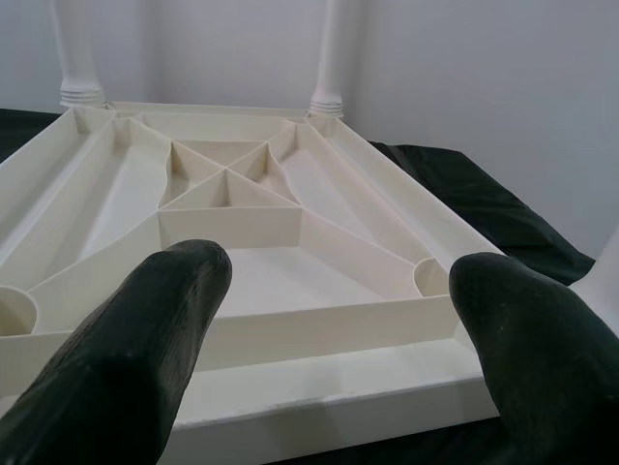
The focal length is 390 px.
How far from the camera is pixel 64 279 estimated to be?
0.183 meters

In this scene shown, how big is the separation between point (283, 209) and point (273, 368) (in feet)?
0.514

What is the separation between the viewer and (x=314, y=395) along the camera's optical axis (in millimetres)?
165

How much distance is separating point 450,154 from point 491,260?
0.551 m

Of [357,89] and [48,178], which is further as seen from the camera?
[357,89]

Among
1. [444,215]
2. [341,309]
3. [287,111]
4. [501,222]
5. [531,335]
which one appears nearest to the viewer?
[531,335]

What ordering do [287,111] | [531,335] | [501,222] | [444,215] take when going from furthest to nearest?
1. [287,111]
2. [501,222]
3. [444,215]
4. [531,335]

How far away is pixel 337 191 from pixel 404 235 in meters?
0.143

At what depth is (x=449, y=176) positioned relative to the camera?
51.1 centimetres

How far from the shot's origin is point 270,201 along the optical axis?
344 millimetres

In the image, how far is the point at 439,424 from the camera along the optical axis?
0.183 meters

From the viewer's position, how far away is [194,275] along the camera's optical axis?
0.258 ft

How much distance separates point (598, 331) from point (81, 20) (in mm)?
595

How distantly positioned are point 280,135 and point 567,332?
461 mm

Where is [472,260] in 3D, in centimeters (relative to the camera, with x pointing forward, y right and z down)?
(9.7, 4.0, 0.8)

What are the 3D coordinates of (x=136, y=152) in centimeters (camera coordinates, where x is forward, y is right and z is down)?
(44.7, -20.0, -8.5)

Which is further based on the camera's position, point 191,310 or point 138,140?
point 138,140

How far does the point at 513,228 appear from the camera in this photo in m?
0.386

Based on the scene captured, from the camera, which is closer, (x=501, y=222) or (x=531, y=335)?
(x=531, y=335)

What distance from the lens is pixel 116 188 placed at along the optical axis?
14.30 inches

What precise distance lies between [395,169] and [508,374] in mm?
321

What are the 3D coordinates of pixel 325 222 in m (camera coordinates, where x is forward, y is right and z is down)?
(0.294, 0.010, -0.003)

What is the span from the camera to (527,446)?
0.071 m
